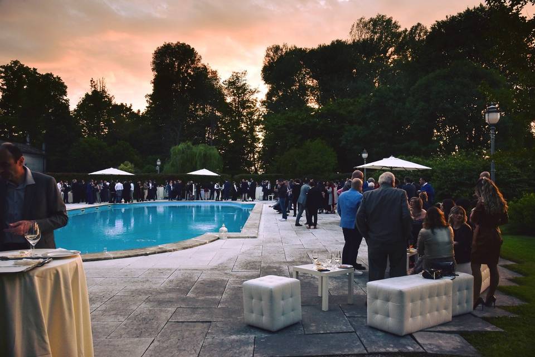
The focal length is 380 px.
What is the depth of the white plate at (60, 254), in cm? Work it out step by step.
Endpoints: (41, 254), (80, 252)
True size: about 30.5 cm
Size in the image = sqrt((80 - 41)^2 + (254 - 252)^2) = 39 px
Distance = focal length * true size / size in the image = 380 * 30.5 / 39 = 297.2 cm
